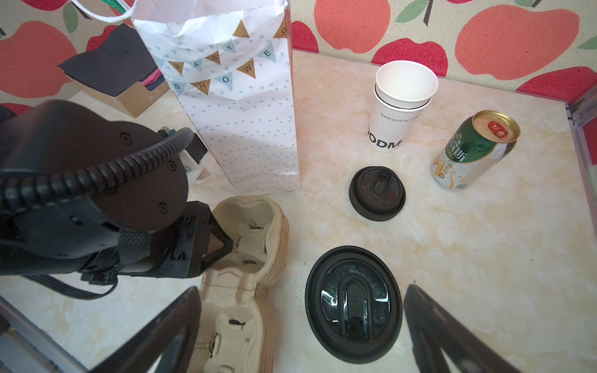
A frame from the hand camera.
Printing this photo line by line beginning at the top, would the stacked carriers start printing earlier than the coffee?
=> yes
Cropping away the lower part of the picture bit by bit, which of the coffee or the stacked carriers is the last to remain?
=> the stacked carriers
